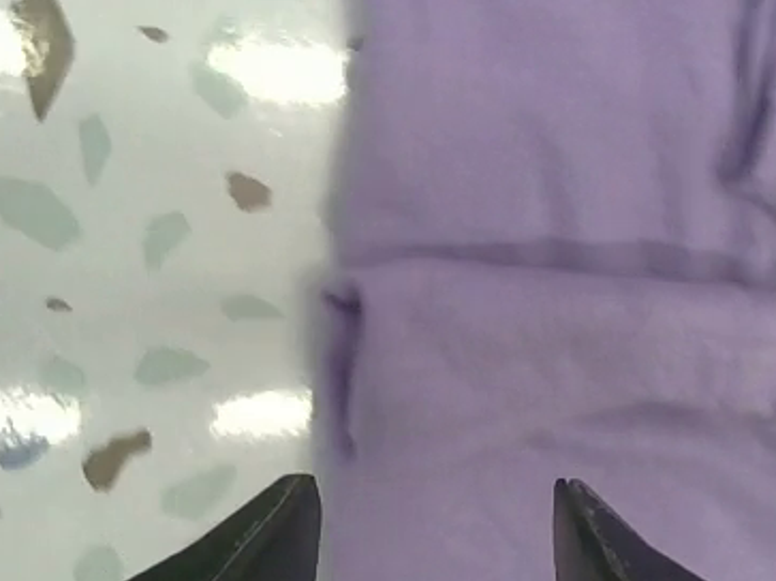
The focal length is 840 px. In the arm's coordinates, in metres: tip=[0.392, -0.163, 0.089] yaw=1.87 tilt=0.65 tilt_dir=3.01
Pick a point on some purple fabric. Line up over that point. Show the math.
Purple fabric: pixel (691, 88)
Going straight down, the gripper lands at: (354, 375)
Gap right in the picture ≈ 0.098 m
Gap up in the picture ≈ 0.076 m
Picture right, in the arm's axes = (cos(yaw), sin(yaw)) = (cos(1.87), sin(1.87)) = (-0.295, 0.956)
Picture up, in the arm's axes = (-sin(yaw), cos(yaw)) = (-0.956, -0.295)
Move = gap right * picture right + gap up * picture up = 0.098 * (-0.295, 0.956) + 0.076 * (-0.956, -0.295) = (-0.102, 0.071) m
Goal = tip + move = (0.392, -0.163) + (-0.102, 0.071) = (0.290, -0.092) m
Length of the move = sqrt((-0.102)^2 + 0.071^2) = 0.124 m
Lined up before moving (within 0.02 m)? 0.124 >= 0.02, so no
